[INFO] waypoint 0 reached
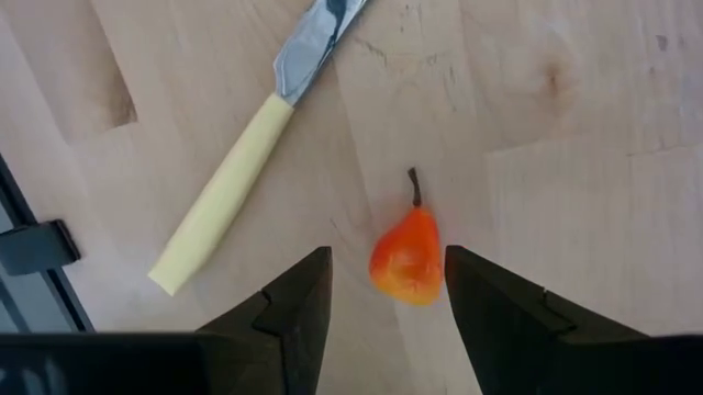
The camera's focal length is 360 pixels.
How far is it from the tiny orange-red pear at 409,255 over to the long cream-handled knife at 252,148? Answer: 7.4 cm
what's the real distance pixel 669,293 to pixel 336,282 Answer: 13.1 cm
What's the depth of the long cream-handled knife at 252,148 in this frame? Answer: 14.2 cm
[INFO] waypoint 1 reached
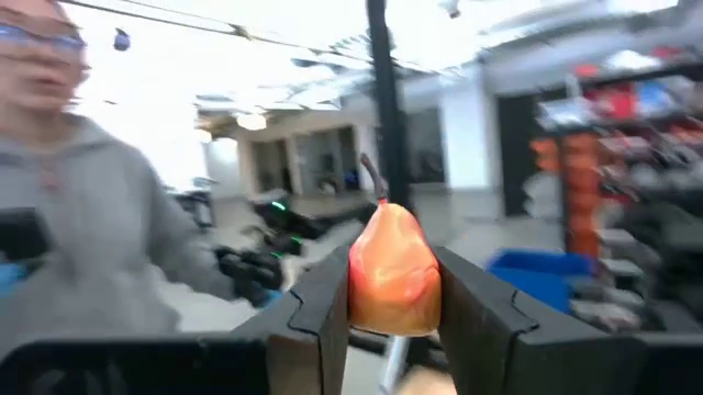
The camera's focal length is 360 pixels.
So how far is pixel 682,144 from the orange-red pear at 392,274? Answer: 224.2 cm
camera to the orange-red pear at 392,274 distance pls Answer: 8.6 cm
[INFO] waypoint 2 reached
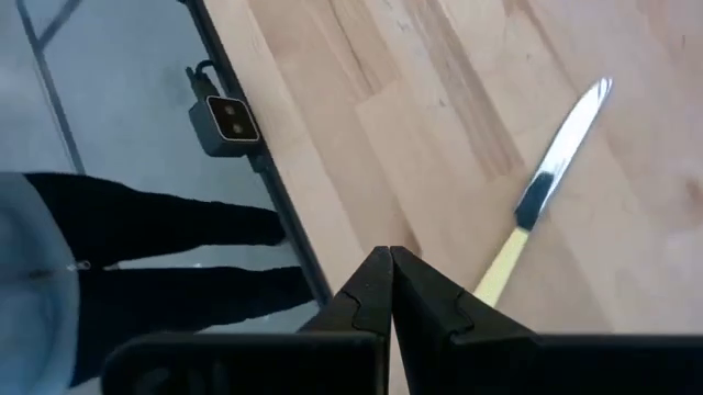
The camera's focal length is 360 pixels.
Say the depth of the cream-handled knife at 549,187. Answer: 23.4 cm
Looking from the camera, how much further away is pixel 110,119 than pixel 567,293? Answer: 144.4 cm
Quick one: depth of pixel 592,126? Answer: 22.3 cm
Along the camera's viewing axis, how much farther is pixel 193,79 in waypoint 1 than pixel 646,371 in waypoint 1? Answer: 463.7 cm
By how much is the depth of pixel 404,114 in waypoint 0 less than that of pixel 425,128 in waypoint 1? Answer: 523.7 cm
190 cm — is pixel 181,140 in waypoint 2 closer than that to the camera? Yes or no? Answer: Yes
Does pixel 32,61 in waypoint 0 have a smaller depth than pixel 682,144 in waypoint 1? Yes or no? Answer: Yes
